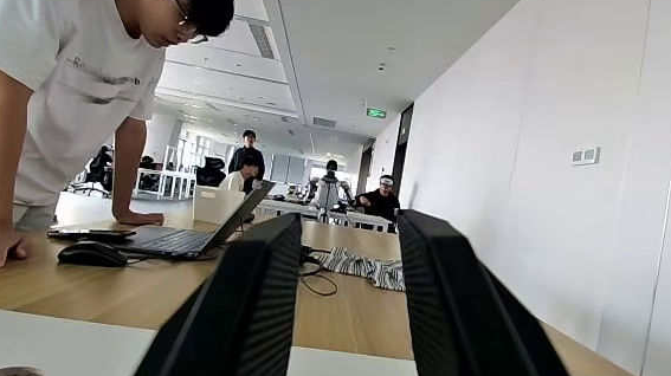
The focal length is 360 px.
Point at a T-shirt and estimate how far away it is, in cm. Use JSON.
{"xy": [57, 37], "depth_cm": 70.6}
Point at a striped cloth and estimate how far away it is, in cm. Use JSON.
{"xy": [386, 273], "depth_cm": 76.5}
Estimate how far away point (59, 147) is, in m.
0.826
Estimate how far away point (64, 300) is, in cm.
44.5
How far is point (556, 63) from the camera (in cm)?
165.3
